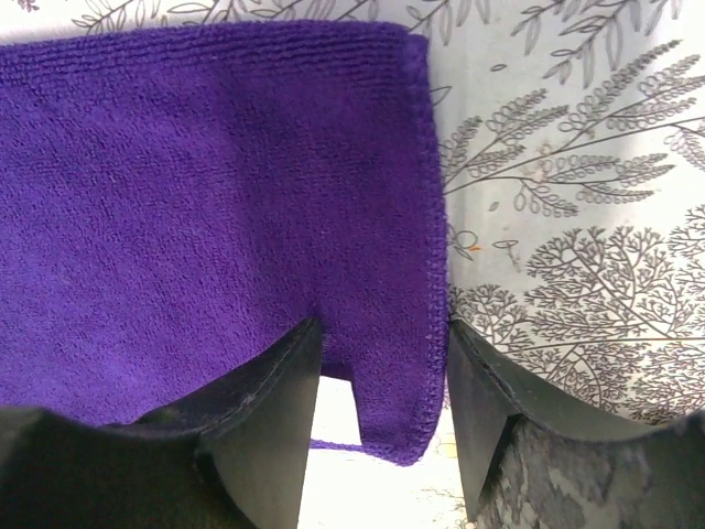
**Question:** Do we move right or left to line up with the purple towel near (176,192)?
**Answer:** left

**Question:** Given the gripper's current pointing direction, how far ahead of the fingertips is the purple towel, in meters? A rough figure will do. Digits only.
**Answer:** 0.02

